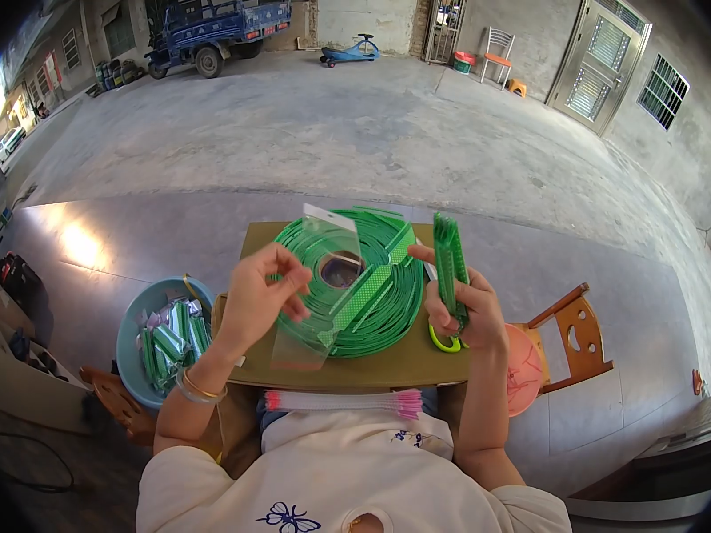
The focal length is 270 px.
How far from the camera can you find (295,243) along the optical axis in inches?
19.10

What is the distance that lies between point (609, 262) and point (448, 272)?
6.029 ft

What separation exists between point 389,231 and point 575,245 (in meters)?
1.49

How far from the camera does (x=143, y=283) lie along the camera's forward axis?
3.387 feet

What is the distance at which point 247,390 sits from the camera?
1.505 feet

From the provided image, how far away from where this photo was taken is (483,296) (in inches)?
9.98

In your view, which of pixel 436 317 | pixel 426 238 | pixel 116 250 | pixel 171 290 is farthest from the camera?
pixel 116 250

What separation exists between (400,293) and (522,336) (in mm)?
427

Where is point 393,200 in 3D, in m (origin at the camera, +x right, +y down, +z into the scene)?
(0.192, -0.334, 1.336)

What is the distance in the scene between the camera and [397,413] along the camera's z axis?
0.38 m

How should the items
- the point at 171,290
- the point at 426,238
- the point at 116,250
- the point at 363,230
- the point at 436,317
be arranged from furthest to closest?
the point at 116,250 > the point at 426,238 > the point at 171,290 > the point at 363,230 > the point at 436,317

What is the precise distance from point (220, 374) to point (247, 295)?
9.2cm

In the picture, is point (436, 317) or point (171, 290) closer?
point (436, 317)

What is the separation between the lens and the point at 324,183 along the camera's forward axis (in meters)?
1.40

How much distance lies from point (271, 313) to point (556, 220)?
1.79 metres

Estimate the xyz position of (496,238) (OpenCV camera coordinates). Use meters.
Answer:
(0.730, -0.145, 1.280)

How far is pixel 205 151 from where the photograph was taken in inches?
62.43

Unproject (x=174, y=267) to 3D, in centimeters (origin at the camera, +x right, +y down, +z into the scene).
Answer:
(-85.8, 0.3, 108.5)

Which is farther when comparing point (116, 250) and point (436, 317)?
point (116, 250)

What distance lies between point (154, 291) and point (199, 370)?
539 millimetres

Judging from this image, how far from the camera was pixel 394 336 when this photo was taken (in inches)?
16.63

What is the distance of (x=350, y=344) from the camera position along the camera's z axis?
40.2 cm
